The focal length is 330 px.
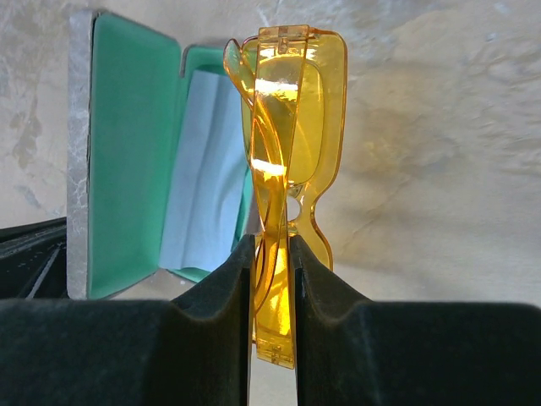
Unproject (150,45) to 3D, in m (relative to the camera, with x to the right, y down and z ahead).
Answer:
(-0.071, -0.091, 0.185)

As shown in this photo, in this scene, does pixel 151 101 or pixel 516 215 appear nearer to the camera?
pixel 516 215

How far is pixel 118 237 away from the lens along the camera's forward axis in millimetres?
199

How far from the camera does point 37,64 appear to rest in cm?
28.9

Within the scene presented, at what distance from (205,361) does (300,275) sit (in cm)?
4.9

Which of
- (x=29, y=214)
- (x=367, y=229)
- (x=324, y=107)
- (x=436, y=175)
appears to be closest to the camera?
(x=324, y=107)

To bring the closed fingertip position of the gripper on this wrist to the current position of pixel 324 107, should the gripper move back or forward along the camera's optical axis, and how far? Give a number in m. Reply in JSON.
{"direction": "back", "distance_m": 0.023}

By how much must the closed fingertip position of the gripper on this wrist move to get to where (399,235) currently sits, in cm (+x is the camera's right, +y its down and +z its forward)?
(7.3, 0.1, 4.3)

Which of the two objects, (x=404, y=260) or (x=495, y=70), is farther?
(x=404, y=260)

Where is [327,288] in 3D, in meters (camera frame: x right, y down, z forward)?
(0.014, 0.021, 0.088)

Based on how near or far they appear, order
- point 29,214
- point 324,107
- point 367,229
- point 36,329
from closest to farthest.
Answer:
1. point 36,329
2. point 324,107
3. point 367,229
4. point 29,214

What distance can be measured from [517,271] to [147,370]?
0.20m

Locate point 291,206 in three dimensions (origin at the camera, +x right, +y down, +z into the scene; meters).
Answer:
(0.006, 0.000, 0.141)

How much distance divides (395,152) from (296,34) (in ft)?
0.31

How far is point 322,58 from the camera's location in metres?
0.12

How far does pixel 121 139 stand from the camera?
179mm

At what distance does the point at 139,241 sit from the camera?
218mm

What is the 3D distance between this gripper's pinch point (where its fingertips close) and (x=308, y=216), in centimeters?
2.1

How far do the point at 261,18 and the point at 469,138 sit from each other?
0.14 meters

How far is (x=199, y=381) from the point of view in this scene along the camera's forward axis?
4.9 cm

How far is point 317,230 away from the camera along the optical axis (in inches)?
5.68

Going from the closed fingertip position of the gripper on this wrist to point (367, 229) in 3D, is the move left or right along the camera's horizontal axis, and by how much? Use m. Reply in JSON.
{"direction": "right", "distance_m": 0.056}

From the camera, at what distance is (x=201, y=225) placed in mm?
231

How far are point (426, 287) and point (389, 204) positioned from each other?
0.174ft

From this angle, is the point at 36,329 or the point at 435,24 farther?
the point at 435,24

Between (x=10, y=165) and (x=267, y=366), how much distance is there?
0.32 m

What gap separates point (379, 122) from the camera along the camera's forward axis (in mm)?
186
